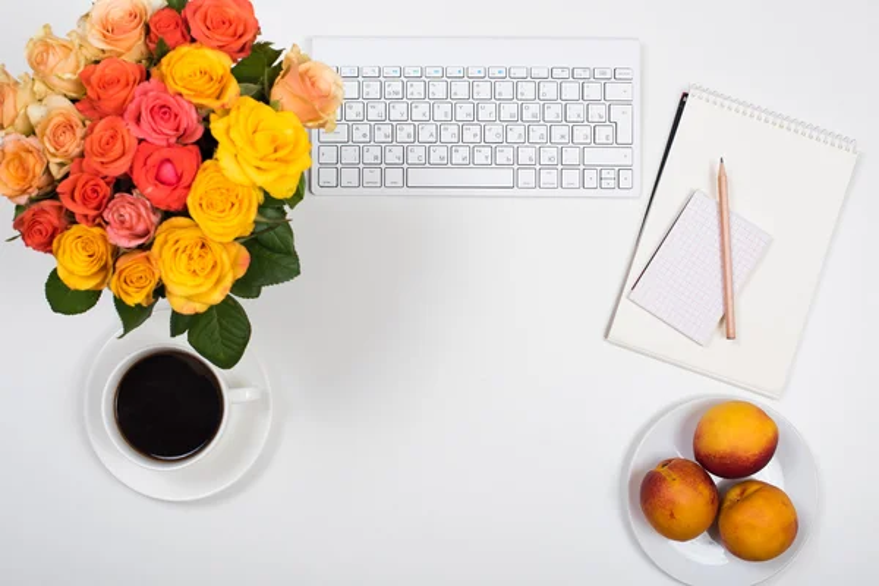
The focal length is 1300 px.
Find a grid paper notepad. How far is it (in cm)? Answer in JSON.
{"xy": [698, 268], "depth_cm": 110.5}
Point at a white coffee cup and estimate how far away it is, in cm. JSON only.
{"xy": [205, 450], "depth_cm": 100.8}
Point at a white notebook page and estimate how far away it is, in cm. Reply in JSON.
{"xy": [769, 201], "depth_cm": 110.9}
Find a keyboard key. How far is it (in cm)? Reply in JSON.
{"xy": [460, 177], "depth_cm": 110.5}
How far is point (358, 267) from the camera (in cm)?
111.1
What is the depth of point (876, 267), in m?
1.12
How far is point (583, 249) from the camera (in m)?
1.11
